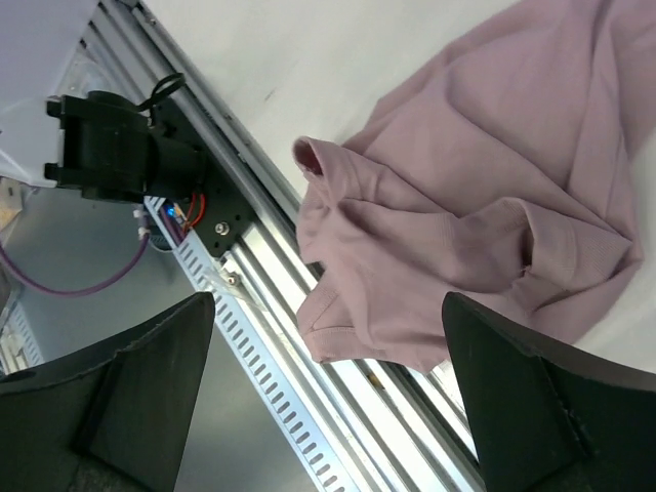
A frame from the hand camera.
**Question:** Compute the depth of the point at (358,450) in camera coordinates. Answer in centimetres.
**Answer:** The camera is 34.8 cm from the point at (358,450).

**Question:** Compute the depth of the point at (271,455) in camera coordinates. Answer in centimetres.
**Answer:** The camera is 39.4 cm from the point at (271,455).

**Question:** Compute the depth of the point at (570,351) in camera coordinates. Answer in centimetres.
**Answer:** The camera is 9.1 cm from the point at (570,351).

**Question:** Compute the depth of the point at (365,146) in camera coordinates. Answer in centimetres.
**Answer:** The camera is 33.3 cm from the point at (365,146).

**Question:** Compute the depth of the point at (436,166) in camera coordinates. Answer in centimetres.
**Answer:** The camera is 29.9 cm from the point at (436,166).

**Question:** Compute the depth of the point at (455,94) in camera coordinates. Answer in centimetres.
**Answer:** The camera is 28.4 cm from the point at (455,94).

